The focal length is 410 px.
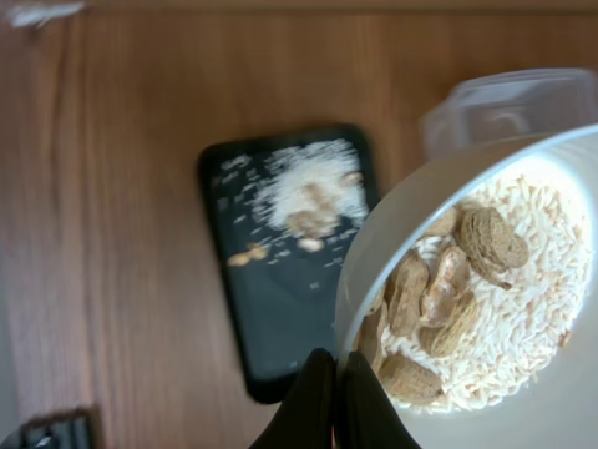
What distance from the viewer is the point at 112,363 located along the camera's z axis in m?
0.430

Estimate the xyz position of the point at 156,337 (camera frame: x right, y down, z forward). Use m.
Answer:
(-0.148, 0.118, 0.438)

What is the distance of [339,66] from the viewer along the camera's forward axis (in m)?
0.478

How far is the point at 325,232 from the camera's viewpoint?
467 millimetres

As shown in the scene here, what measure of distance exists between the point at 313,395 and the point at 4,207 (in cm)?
45.2

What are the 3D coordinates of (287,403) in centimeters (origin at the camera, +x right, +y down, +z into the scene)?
(-0.2, 3.0, 6.8)

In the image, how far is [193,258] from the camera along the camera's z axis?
1.462 feet

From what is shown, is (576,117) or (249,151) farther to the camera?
(576,117)

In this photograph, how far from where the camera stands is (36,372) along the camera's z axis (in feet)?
1.375

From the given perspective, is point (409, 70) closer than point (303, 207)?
No

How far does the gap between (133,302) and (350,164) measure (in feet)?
0.916

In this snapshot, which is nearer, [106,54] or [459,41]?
[106,54]

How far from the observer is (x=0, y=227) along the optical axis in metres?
0.416

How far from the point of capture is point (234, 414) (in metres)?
0.450

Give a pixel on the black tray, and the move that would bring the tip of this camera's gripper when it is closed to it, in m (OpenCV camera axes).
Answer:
(293,331), offset (-0.014, 0.086, 0.365)

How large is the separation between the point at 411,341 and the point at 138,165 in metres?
0.390

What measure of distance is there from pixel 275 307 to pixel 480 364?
353mm

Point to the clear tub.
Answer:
(511, 106)

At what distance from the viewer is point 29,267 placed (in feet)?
1.376
